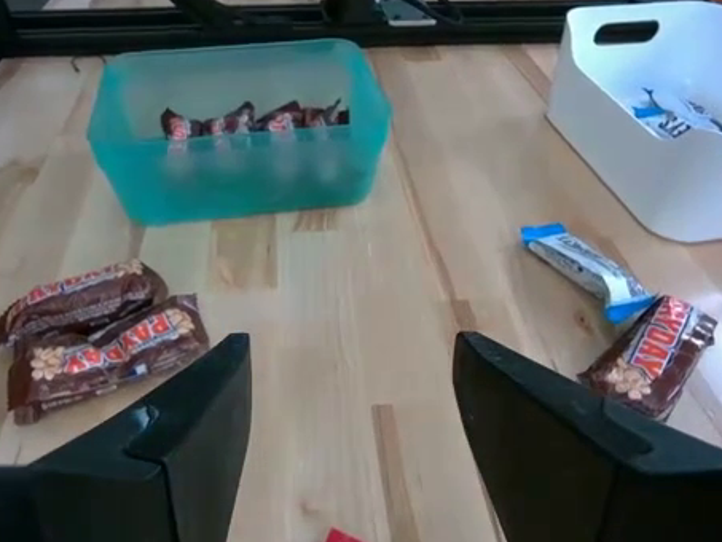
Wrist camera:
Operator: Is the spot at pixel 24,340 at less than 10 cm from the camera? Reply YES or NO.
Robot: NO
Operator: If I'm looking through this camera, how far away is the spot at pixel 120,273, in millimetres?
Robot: about 271 mm
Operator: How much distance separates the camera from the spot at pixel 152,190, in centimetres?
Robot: about 31.2 cm
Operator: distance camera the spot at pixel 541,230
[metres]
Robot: about 0.341 m
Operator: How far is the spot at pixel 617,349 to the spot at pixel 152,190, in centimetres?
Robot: about 27.4 cm
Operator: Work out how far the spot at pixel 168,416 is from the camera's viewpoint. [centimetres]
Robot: about 6.7 cm
